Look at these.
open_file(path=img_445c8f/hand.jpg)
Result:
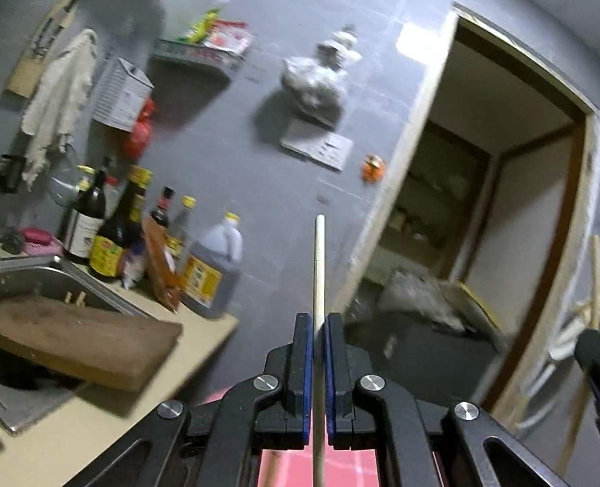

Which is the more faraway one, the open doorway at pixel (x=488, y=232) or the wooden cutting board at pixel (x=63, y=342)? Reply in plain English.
Of the pair the open doorway at pixel (x=488, y=232) and the wooden cutting board at pixel (x=63, y=342), the one farther out is the open doorway.
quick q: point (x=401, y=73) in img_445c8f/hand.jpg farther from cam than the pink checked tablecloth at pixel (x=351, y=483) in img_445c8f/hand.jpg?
yes
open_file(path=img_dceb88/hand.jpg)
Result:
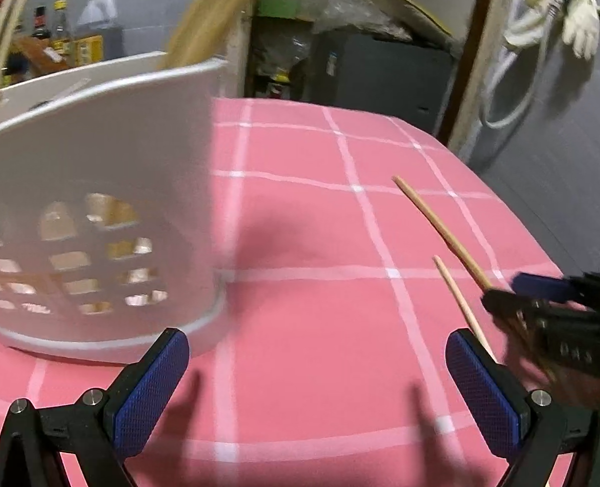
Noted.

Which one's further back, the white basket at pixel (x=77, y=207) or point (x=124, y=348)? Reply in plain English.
Between point (x=124, y=348) and the white basket at pixel (x=77, y=207), the one that lies farther from the camera is point (x=124, y=348).
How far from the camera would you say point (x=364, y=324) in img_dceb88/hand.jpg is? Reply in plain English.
In camera coordinates, point (x=364, y=324) in img_dceb88/hand.jpg has a depth of 16.8 centimeters.
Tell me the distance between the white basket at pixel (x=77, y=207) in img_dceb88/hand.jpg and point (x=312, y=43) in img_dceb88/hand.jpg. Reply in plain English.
Going straight from the white basket at pixel (x=77, y=207) in img_dceb88/hand.jpg to point (x=312, y=43) in img_dceb88/hand.jpg covers 151.3 centimeters.
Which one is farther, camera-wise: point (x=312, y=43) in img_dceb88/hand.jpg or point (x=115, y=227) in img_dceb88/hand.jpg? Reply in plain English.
Of the pair point (x=312, y=43) in img_dceb88/hand.jpg and point (x=115, y=227) in img_dceb88/hand.jpg, the one farther out is point (x=312, y=43) in img_dceb88/hand.jpg.
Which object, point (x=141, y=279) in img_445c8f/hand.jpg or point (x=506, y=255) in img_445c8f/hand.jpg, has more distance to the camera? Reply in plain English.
Of point (x=141, y=279) in img_445c8f/hand.jpg and point (x=506, y=255) in img_445c8f/hand.jpg, the one with the larger depth is point (x=506, y=255) in img_445c8f/hand.jpg.
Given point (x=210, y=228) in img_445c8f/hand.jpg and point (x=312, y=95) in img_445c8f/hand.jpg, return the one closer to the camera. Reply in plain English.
Of point (x=210, y=228) in img_445c8f/hand.jpg and point (x=312, y=95) in img_445c8f/hand.jpg, the camera is closer to point (x=312, y=95) in img_445c8f/hand.jpg.
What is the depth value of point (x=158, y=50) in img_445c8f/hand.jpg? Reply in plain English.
Measured from the camera, point (x=158, y=50) in img_445c8f/hand.jpg is 68.6 centimeters away.
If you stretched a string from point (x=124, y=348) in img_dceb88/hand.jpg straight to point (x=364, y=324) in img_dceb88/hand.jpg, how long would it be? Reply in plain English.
Between point (x=124, y=348) in img_dceb88/hand.jpg and point (x=364, y=324) in img_dceb88/hand.jpg, the distance is 12.8 centimeters.
